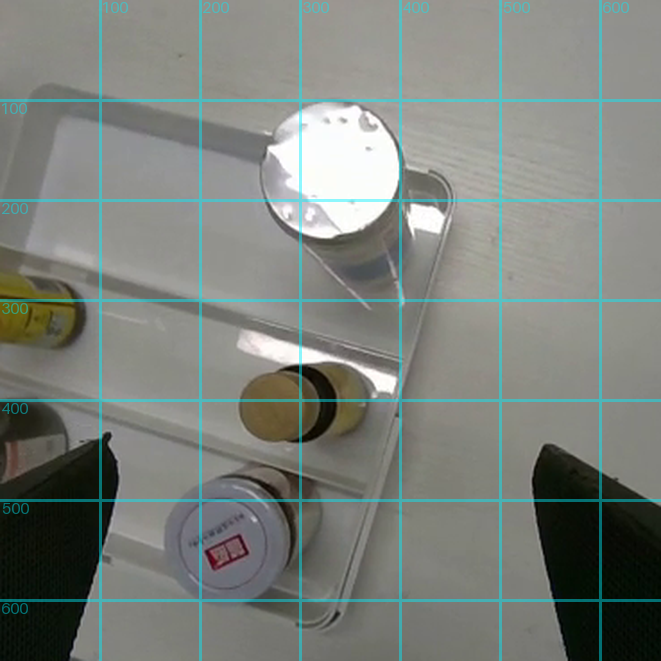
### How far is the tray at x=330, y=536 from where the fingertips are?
293 mm

